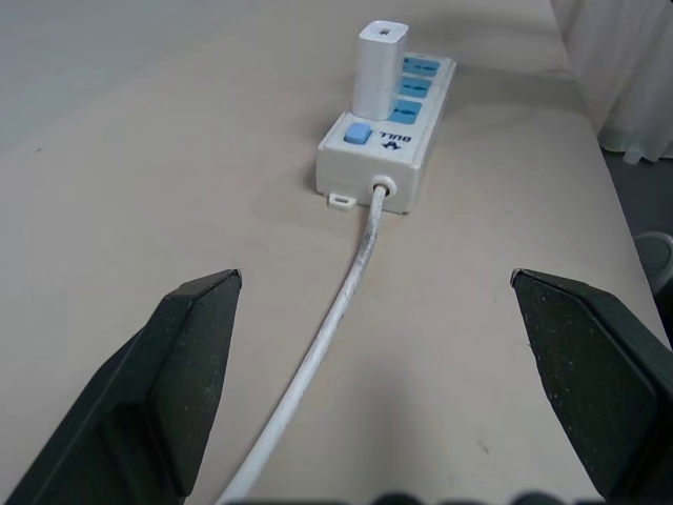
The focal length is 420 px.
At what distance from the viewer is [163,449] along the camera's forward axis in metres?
0.063

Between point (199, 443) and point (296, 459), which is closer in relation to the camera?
point (199, 443)

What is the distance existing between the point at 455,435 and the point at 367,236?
9.5 centimetres

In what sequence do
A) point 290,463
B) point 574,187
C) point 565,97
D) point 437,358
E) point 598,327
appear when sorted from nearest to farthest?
1. point 598,327
2. point 290,463
3. point 437,358
4. point 574,187
5. point 565,97

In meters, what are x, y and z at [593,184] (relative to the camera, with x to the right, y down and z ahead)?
(0.157, -0.043, 0.252)

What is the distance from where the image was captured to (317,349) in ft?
0.517

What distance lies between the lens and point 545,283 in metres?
0.086

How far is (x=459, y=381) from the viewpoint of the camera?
0.153 metres

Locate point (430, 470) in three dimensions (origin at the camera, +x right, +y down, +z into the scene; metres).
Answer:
(0.030, 0.069, 0.132)

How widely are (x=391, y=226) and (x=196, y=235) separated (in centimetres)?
9.8

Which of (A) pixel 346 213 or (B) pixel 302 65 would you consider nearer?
(A) pixel 346 213

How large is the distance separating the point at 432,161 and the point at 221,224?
5.36 inches

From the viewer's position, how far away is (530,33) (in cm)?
45.6

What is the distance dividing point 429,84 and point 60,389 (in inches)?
9.78

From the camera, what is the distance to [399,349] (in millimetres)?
162

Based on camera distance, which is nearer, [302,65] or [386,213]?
[386,213]

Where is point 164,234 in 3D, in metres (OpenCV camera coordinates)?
(-0.084, -0.010, 0.203)

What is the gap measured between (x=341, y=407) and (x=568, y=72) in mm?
385

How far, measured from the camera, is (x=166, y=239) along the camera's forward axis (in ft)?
0.657

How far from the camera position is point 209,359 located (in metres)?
0.081

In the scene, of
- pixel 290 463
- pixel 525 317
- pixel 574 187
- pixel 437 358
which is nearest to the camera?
pixel 525 317

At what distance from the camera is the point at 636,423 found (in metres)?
0.061
